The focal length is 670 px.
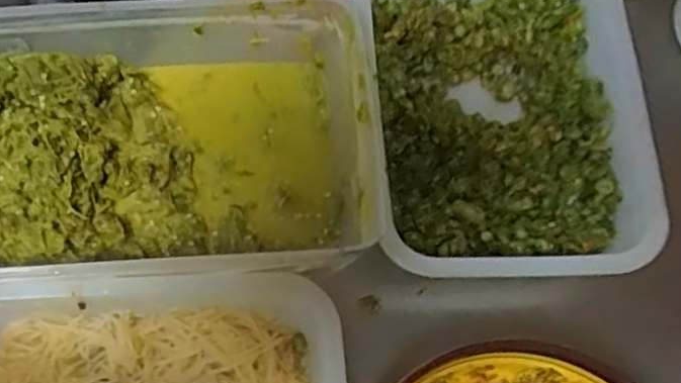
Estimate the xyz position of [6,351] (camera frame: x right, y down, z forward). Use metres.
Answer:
(-0.258, 0.123, 0.469)

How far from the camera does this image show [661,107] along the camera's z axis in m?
0.740

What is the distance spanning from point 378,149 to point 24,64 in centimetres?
29.2

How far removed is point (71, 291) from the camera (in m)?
0.439

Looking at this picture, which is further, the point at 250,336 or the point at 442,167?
the point at 442,167

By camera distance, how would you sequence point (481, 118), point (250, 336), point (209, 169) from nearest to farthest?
point (250, 336) → point (209, 169) → point (481, 118)

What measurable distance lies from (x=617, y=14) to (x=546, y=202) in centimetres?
17.4

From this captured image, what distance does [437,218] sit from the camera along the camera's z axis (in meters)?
0.545

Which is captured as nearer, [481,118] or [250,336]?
[250,336]

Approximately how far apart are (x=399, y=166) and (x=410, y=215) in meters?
0.040

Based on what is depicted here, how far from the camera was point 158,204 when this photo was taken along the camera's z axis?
1.771ft

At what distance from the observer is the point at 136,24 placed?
1.750ft

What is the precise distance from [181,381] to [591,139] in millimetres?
369

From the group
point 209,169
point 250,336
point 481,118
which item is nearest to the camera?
point 250,336

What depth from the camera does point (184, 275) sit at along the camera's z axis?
46.0 cm

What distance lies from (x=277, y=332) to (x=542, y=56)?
13.13 inches

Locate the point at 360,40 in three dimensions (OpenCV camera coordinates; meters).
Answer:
(0.009, -0.112, 0.540)

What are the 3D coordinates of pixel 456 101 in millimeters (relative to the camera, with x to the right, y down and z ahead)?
(92, -75, 639)

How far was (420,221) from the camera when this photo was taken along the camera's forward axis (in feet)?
1.767

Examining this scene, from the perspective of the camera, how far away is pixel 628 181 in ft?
1.903

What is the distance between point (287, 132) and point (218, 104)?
0.066m

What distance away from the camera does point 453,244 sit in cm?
54.2
